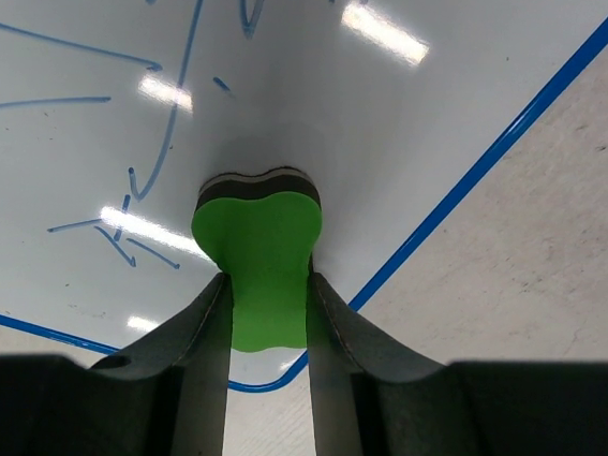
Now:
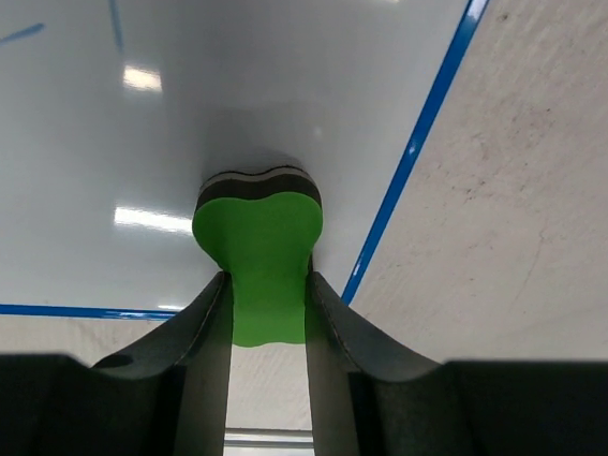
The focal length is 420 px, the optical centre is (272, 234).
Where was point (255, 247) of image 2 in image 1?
moved
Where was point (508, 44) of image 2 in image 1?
[599, 170]
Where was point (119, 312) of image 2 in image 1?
hidden
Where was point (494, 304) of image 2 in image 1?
hidden
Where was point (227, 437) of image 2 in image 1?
out of view
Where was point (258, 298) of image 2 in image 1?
moved
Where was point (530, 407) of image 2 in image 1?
on the gripper
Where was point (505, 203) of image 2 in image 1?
[553, 300]
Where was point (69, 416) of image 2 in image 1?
on the gripper
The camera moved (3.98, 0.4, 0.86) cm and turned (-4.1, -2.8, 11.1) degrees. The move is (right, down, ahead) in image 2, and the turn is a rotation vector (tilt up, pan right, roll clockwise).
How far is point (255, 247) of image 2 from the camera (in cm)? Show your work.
In image 1: it moved, so can't triangulate
Estimated depth ≈ 13.3 cm
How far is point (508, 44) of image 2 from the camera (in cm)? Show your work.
In image 1: (599, 170)
Lens distortion: small
Corrected for the turn = (599, 170) rotated by (4.1, 2.8, -11.1) degrees = (617, 68)
Shift in x = 617 - 508 = 109 px
Pixels from centre = 617 - 272 = 345 px
Depth = (focal length * move right - pixels from centre * move ahead) / shift = (420 * 3.98 - 345 * 0.86) / 109 = (1671.6 - 296.7) / 109 = 1374.9 / 109 = 12.6 cm
